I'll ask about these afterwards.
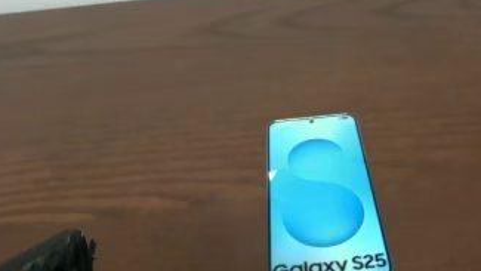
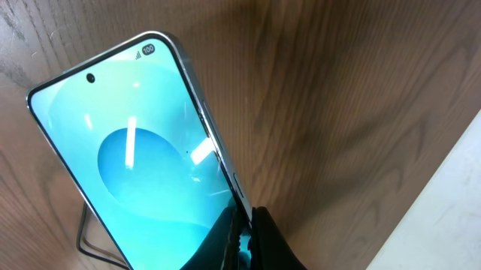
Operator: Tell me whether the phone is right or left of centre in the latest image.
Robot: left
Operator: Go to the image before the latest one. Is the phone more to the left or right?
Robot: right
